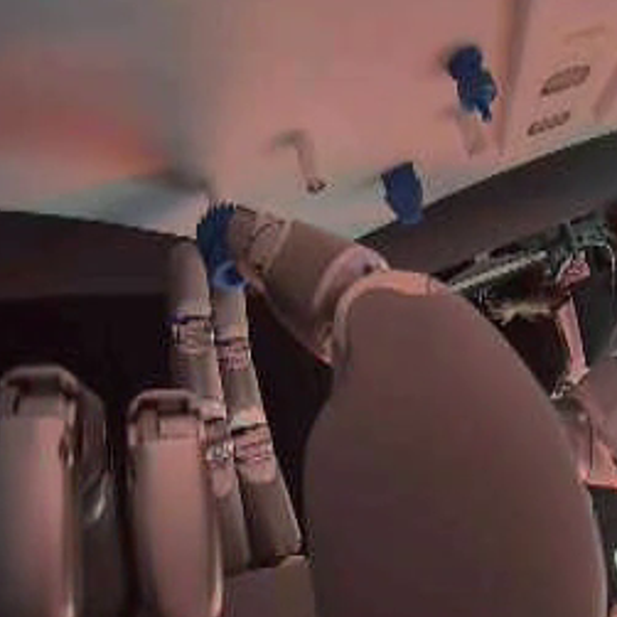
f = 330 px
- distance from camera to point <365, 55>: 9.8 cm.
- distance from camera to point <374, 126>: 13.7 cm.
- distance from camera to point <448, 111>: 13.7 cm.
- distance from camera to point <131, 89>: 7.9 cm.
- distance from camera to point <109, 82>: 7.3 cm.
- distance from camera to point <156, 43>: 7.0 cm.
